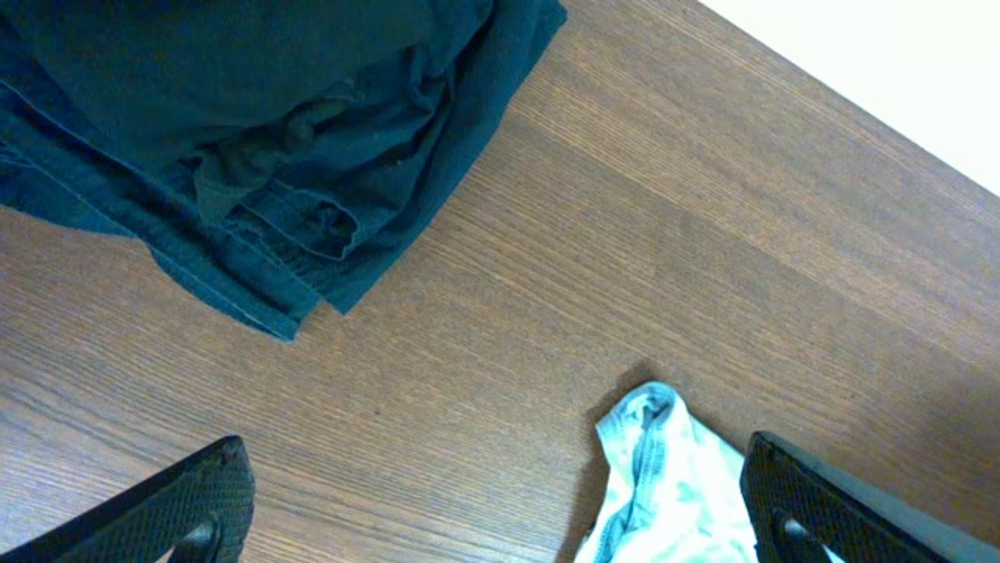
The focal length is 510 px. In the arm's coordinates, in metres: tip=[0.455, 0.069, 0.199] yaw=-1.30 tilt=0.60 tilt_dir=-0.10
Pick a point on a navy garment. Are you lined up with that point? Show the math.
Navy garment: at (267, 143)
Going straight down, the gripper lands at: (412, 374)
Offset right in the image: about -0.077 m
Offset up in the image: about 0.117 m
Image right, in the arm's axes = (cos(yaw), sin(yaw)) = (cos(-1.30), sin(-1.30)) = (0.267, -0.964)
Image up, in the arm's axes = (-sin(yaw), cos(yaw)) = (0.964, 0.267)
Move = offset right * image right + offset up * image up = -0.077 * (0.267, -0.964) + 0.117 * (0.964, 0.267) = (0.092, 0.105) m
Target = tip + move = (0.455, 0.069) + (0.092, 0.105) = (0.547, 0.174) m
Distance to move = sqrt(0.092^2 + 0.105^2) = 0.140 m
Lined up (within 0.02 m)? 0.140 >= 0.02, so no
